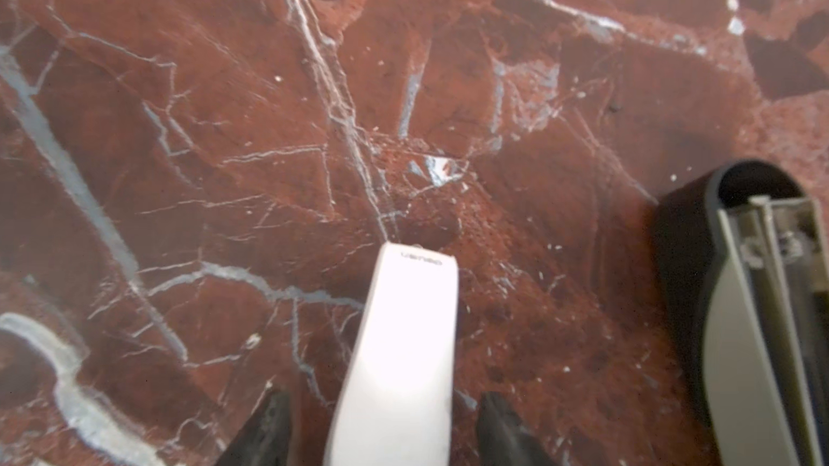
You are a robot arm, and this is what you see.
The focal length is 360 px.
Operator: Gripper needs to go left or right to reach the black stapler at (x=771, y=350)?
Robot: Right.
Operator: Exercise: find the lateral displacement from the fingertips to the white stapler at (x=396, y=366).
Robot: Right: 5 millimeters.
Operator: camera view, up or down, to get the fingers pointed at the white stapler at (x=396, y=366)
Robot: Up.
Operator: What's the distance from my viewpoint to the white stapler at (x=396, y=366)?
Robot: 79 millimeters.
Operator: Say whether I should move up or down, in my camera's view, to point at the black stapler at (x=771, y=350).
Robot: Up.
